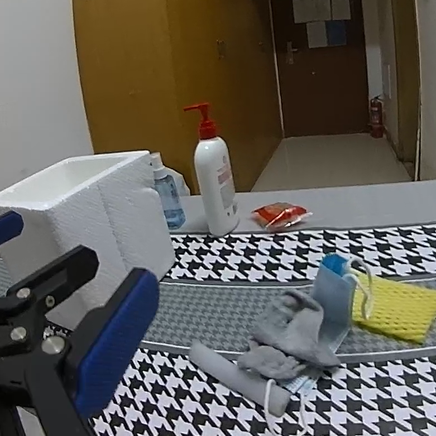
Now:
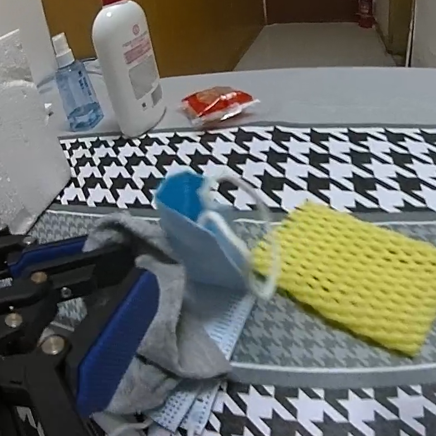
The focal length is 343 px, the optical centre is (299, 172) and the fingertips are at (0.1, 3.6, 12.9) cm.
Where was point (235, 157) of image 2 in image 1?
[300, 250]
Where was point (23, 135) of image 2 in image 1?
[151, 227]
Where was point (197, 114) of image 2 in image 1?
[268, 222]
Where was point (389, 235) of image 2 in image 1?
[404, 286]
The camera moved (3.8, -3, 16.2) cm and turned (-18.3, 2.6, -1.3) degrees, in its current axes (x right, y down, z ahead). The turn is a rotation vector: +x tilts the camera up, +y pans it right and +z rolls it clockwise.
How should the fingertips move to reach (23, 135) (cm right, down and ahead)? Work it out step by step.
Match in image 1: (151, 227)
Lens distortion: too large to triangulate
Depth ≈ 22.5 cm
Right of the camera ≈ -24.1 cm
Down from the camera ≈ -3.3 cm
From the fingertips = (right, down, depth) − fingertips = (-24.1, -3.3, 22.5) − (0.1, 3.6, 12.9) = (-24.2, -6.9, 9.6) cm
Would closing now pinch that exact spot? no
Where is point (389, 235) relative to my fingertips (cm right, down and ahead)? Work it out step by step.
Match in image 1: (404, 286)
Lens distortion: too large to triangulate
Depth ≈ 20.6 cm
Right of the camera ≈ 5.6 cm
Down from the camera ≈ 3.9 cm
From the fingertips = (right, down, depth) − fingertips = (5.6, 3.9, 20.6) − (0.1, 3.6, 12.9) = (5.5, 0.3, 7.7) cm
Would closing now pinch that exact spot? no
